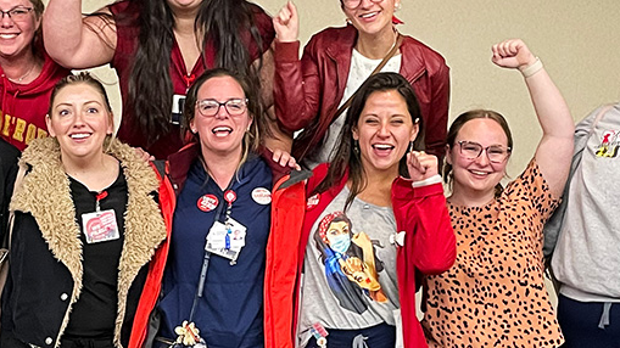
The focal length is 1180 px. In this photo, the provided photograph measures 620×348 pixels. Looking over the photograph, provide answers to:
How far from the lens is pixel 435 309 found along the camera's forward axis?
10.5 feet

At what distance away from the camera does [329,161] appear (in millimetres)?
3275

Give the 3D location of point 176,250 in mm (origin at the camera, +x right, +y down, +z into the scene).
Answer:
(-354, 201, 3089)

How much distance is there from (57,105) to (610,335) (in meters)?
1.58

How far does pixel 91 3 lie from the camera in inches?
211

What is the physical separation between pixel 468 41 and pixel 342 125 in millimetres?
2469

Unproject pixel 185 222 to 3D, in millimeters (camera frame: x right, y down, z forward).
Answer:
(-328, 127, 3086)

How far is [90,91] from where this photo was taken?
3.00m

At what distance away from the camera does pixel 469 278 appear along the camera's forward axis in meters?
3.17

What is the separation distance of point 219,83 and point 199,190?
29cm

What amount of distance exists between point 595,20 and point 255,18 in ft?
9.10

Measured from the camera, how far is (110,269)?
3.02 meters

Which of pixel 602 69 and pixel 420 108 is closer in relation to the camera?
pixel 420 108

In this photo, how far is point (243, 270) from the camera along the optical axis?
307 cm

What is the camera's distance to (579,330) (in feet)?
10.7

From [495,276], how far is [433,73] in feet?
2.08

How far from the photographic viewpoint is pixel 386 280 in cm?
310

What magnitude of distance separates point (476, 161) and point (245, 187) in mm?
619

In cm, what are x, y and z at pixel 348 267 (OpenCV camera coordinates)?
(10, 24, 309)
